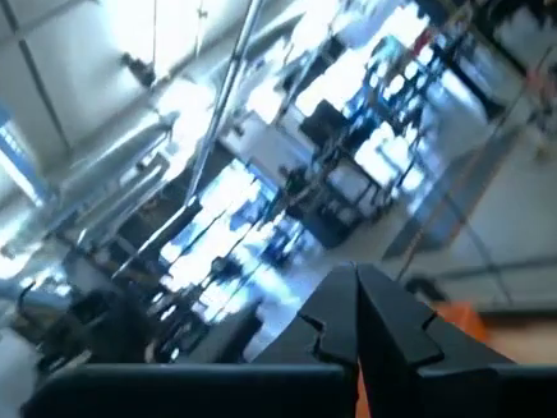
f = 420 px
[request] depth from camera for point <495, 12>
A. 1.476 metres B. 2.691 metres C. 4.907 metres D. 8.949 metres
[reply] B.
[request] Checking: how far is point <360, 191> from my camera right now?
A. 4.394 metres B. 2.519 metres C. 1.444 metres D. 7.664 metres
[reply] A.
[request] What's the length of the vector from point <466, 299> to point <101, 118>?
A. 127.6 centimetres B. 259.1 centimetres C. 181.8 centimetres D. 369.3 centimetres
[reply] D.
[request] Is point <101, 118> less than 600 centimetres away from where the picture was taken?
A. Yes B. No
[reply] A.
